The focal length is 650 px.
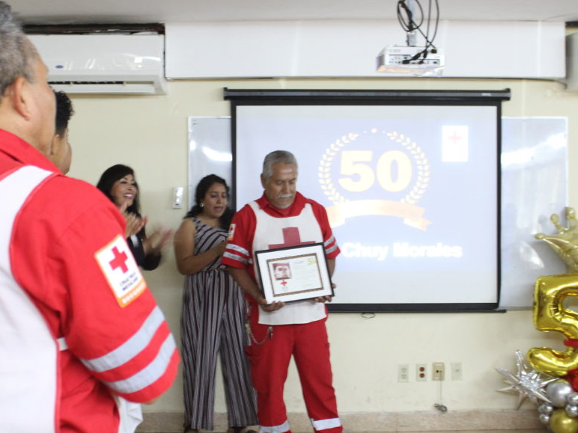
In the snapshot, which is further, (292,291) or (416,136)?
(416,136)

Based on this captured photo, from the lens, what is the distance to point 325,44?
4127mm

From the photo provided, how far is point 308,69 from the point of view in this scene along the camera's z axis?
13.6 feet

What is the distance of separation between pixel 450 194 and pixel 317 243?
1318mm

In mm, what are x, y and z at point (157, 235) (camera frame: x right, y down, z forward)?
(-729, 104, 3547)

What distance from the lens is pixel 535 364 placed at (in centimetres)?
394

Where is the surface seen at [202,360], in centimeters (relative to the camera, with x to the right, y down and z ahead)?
(-52, 86, 380)

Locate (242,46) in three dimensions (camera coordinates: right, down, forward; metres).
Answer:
(-0.30, -1.07, 4.10)

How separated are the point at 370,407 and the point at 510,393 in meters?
0.91

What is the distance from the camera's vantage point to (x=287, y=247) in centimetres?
324

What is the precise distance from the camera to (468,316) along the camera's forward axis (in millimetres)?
4205

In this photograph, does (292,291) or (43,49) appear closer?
(292,291)

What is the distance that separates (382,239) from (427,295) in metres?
0.47

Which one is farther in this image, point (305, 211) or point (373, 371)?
point (373, 371)

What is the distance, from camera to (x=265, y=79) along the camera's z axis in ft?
13.7

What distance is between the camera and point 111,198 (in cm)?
348

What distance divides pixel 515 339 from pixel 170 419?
2279mm

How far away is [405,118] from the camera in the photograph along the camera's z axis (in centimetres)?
422

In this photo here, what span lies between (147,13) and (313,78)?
1.10m

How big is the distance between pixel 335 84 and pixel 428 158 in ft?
2.51

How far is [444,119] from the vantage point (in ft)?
13.9
